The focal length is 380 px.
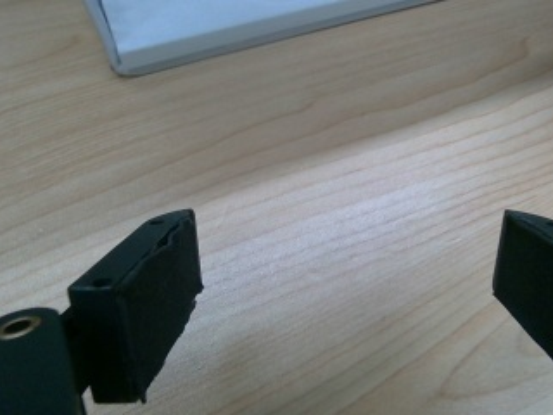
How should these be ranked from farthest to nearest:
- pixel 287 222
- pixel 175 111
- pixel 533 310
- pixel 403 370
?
pixel 175 111 → pixel 287 222 → pixel 403 370 → pixel 533 310

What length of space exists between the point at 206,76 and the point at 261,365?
137 millimetres

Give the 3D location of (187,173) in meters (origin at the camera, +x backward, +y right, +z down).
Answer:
(-0.158, -0.036, -0.014)

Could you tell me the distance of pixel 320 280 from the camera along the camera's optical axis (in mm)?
132

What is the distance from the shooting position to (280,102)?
0.585 ft

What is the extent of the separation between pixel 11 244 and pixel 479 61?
9.02 inches

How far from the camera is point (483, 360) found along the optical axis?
0.115m

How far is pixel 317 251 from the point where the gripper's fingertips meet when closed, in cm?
2.8

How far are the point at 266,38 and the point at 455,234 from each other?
13.7 centimetres

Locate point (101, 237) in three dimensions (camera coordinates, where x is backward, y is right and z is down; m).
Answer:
(-0.145, -0.065, 0.011)

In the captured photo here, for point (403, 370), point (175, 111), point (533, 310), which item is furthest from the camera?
point (175, 111)

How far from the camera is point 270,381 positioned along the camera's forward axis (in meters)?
0.116

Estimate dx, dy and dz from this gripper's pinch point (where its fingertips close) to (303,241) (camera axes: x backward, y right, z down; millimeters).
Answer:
(-28, -9, 5)

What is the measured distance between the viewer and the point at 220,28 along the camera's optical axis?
183 millimetres

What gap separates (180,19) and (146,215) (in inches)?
4.00

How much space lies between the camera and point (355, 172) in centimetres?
15.6

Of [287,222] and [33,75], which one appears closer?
[287,222]

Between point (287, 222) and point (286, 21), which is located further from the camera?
point (286, 21)

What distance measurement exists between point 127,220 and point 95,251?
15mm

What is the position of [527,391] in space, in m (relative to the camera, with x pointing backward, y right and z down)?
(-0.110, 0.078, 0.058)

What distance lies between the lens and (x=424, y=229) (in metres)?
0.141

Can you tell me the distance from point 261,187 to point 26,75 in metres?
0.134

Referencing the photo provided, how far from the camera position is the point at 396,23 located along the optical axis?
209 mm

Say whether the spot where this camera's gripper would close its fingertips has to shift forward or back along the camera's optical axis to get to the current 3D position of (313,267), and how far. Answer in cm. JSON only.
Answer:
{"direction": "forward", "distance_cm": 2.3}

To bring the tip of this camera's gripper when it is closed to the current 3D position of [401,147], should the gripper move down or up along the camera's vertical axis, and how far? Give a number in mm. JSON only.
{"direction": "up", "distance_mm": 34}

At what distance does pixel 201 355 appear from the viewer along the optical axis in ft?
0.398

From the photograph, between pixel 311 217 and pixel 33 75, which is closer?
pixel 311 217
